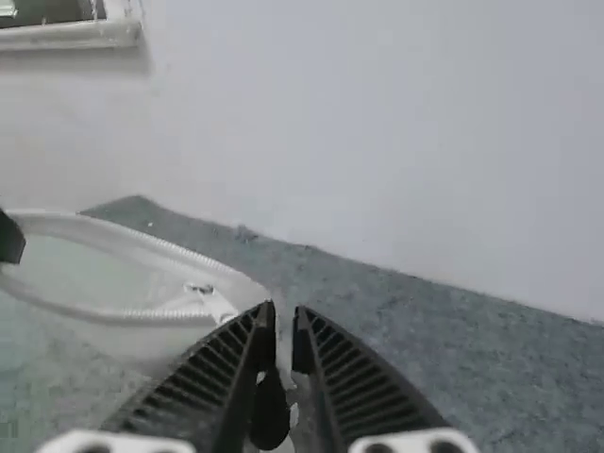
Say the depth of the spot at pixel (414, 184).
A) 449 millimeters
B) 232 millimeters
A) 449 millimeters
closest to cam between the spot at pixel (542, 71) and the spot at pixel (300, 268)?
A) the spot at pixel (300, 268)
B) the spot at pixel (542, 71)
B) the spot at pixel (542, 71)
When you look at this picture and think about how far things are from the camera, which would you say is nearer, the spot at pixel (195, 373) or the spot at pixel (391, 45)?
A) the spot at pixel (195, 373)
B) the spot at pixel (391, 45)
A) the spot at pixel (195, 373)
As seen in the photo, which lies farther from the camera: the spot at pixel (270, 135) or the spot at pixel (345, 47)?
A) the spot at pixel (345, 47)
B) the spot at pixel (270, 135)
B) the spot at pixel (270, 135)
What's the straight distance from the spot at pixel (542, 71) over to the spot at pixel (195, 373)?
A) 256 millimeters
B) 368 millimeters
B) 368 millimeters
